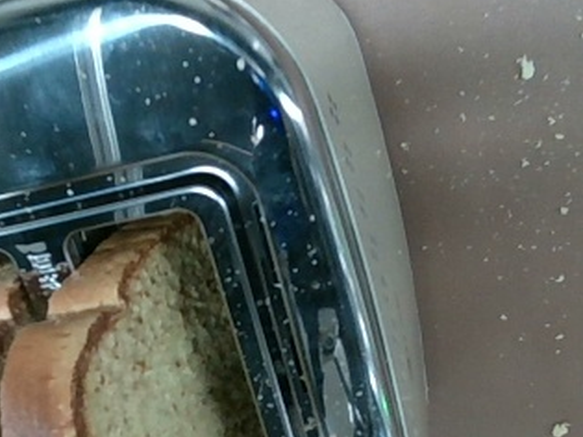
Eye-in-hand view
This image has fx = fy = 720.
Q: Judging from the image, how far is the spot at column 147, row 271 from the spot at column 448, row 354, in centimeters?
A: Looks like 23.4 cm.
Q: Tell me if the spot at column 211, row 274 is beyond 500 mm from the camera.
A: no
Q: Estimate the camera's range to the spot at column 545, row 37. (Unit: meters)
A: It's roughly 0.321 m from the lens.
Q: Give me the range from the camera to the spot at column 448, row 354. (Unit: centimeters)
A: Maybe 37.2 cm.
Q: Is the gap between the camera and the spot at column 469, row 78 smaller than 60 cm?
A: yes
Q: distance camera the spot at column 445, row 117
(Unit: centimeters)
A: Close to 33.6 cm.
